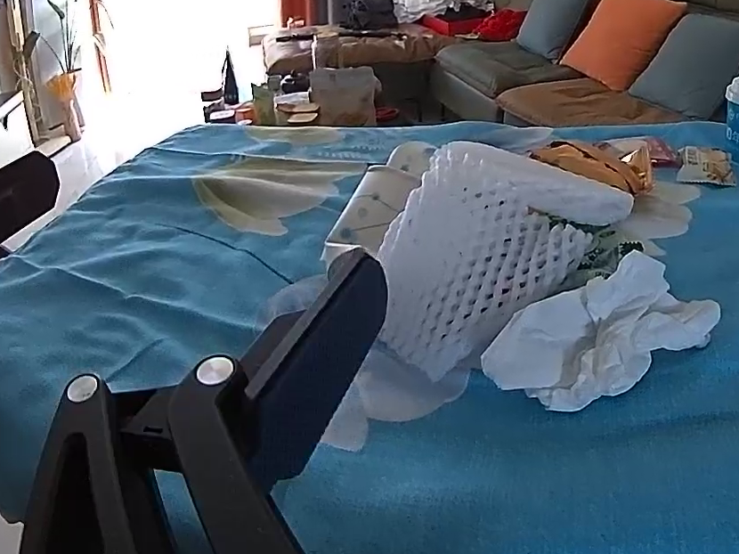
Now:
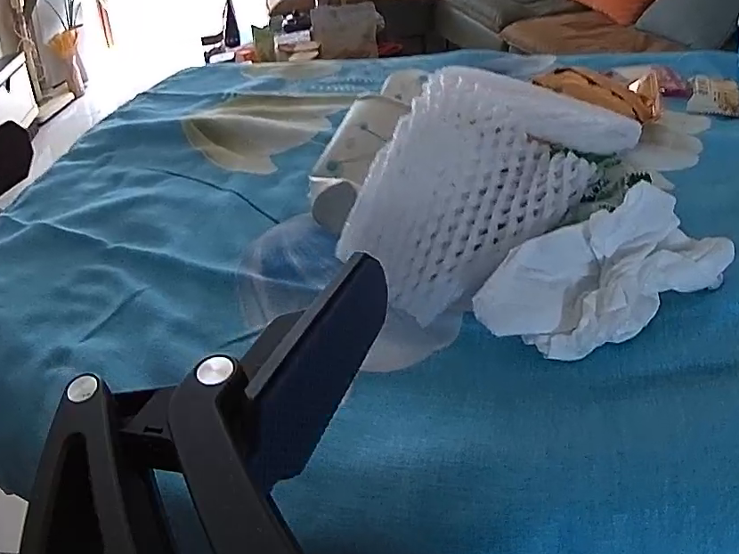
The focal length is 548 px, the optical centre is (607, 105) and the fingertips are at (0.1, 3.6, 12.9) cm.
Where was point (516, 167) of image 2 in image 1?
[518, 237]
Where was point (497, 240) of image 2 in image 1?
[501, 303]
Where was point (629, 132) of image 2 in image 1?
[622, 204]
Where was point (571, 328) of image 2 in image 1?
[570, 383]
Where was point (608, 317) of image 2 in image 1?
[603, 373]
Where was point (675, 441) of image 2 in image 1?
[667, 483]
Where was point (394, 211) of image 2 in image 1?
[407, 277]
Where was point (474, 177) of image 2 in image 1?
[479, 247]
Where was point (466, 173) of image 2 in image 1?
[472, 243]
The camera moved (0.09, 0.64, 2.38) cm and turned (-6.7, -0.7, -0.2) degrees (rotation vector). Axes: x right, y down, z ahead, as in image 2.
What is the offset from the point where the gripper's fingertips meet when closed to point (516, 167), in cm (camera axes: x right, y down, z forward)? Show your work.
Same point in image 1: (518, 237)
Lens distortion: too large to triangulate
Estimated depth ≈ 26.3 cm
Right of the camera = (x − centre x) × depth ÷ focal length = (516 − 607) × 26.3 ÷ 548 = -4.4 cm
Down from the camera = (y − centre y) × depth ÷ focal length = (167 − 105) × 26.3 ÷ 548 = 3.0 cm
From the fingertips = (right, down, depth) − fingertips = (-4.4, 3.0, 26.3) − (0.1, 3.6, 12.9) = (-4.5, -0.6, 13.4) cm
Is that point where the fingertips would close? no
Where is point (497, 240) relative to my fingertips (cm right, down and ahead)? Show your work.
Same point in image 1: (501, 303)
Lens distortion: too large to triangulate
Estimated depth ≈ 24.3 cm
Right of the camera ≈ -5.1 cm
Down from the camera ≈ 6.2 cm
From the fingertips = (right, down, depth) − fingertips = (-5.1, 6.2, 24.3) − (0.1, 3.6, 12.9) = (-5.2, 2.6, 11.4) cm
Is that point where the fingertips would close? no
